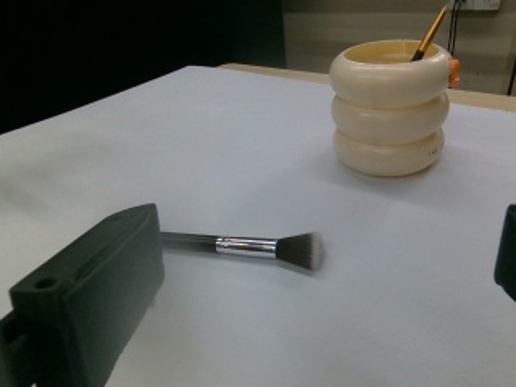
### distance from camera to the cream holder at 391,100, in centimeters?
Around 26.8 centimeters.

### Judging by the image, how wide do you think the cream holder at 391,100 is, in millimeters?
Around 96 millimeters.

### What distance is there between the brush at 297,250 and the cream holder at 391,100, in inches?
Around 5.3 inches.

